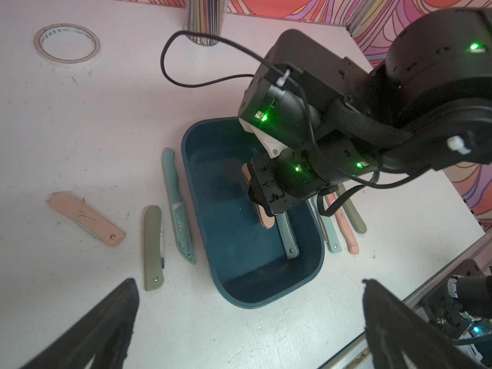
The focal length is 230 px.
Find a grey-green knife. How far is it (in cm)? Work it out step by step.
Pixel: (177, 210)
Opposite edges: (165, 148), (187, 260)
Apparent span = sqrt((187 - 165)^2 + (260 - 148)^2) = 114 px
True span ≈ 16.3 cm
Depth = focal length * true span / apparent span = 230 * 16.3 / 114 = 32.9 cm
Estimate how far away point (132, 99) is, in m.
0.38
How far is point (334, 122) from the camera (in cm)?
15.3
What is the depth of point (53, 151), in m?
0.31
